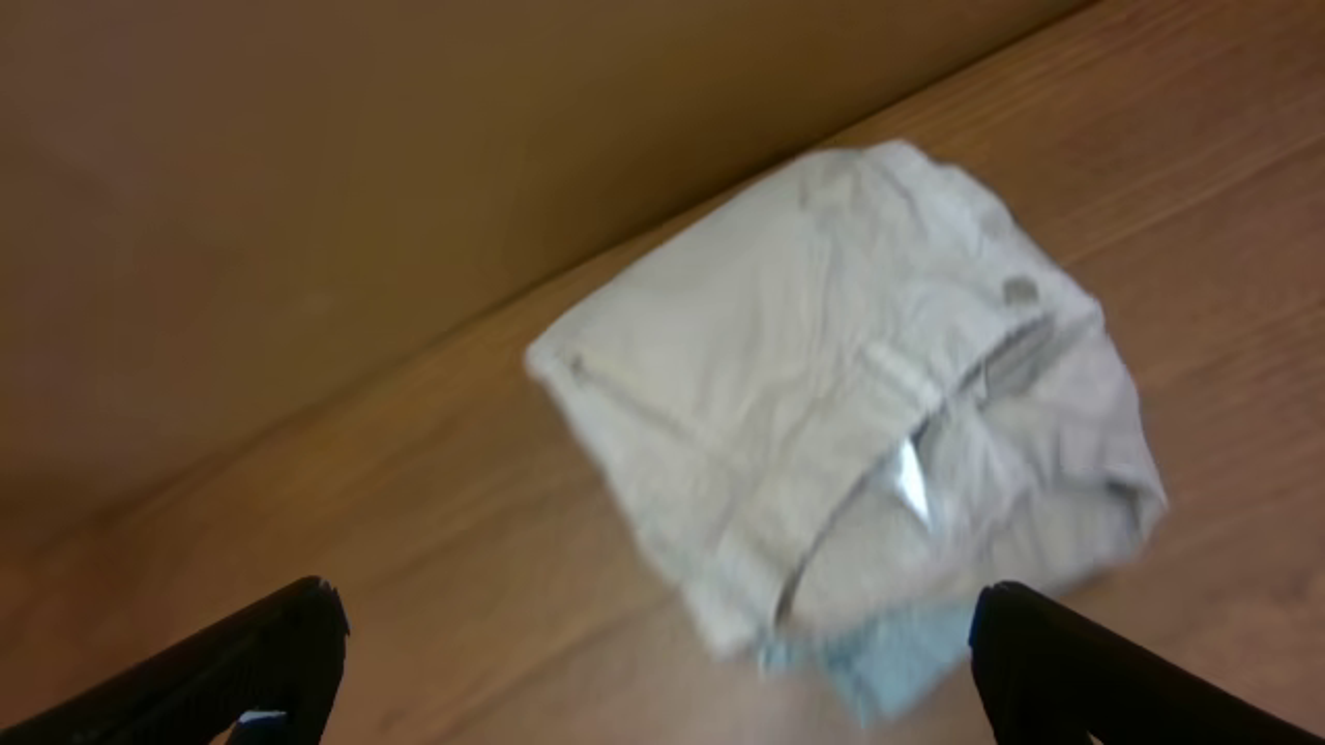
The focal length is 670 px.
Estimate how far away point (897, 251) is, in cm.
35.4
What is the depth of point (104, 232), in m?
0.335
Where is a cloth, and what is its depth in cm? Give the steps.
Position in the image: (849, 344)
Edges: (651, 561), (1073, 284)
Apparent span = sqrt((1073 - 651)^2 + (561 - 284)^2) = 505 px
Real span: about 27.2 cm
Depth = focal length * real span / apparent span = 670 * 27.2 / 505 = 36.1 cm
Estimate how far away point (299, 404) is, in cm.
54.2
